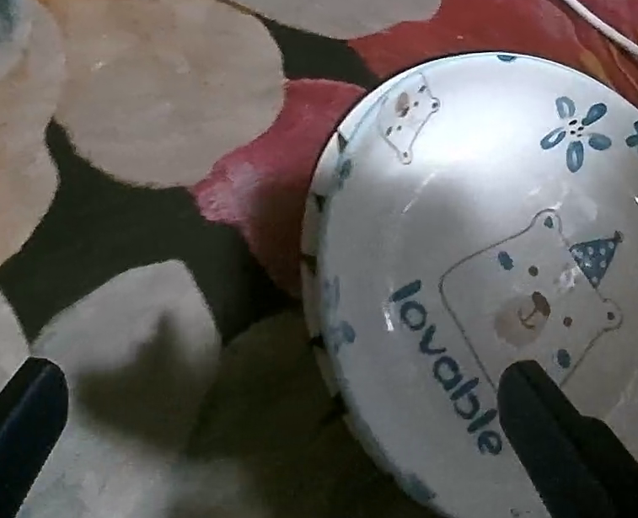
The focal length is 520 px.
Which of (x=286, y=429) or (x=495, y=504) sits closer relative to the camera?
(x=495, y=504)

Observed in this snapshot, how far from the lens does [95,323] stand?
18.3cm

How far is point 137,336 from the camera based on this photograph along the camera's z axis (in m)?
0.184

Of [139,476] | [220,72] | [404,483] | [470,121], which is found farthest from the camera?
[220,72]

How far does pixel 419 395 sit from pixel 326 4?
0.639 feet

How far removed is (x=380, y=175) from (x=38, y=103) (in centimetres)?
15.8

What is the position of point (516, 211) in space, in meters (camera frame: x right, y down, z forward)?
(0.082, -0.018, 0.204)

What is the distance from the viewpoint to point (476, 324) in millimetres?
186

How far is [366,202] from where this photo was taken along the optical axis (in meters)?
0.179

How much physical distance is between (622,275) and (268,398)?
0.520ft

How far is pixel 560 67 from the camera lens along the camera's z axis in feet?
0.628

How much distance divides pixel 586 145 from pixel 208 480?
0.209 m

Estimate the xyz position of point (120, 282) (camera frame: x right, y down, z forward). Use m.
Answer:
(-0.076, 0.010, 0.189)

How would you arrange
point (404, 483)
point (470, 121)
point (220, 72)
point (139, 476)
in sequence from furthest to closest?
point (220, 72), point (470, 121), point (139, 476), point (404, 483)

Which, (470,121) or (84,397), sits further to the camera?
(470,121)

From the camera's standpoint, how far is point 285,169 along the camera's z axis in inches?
8.41

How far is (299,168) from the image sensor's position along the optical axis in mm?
215

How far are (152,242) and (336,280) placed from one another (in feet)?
0.261

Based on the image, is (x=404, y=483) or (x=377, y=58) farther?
(x=377, y=58)

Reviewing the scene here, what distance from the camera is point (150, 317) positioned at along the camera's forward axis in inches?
7.36

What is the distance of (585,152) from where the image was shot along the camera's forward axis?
0.209 m

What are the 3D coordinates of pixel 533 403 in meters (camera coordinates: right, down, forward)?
(0.044, 0.030, 0.097)

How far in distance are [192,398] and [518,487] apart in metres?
0.120
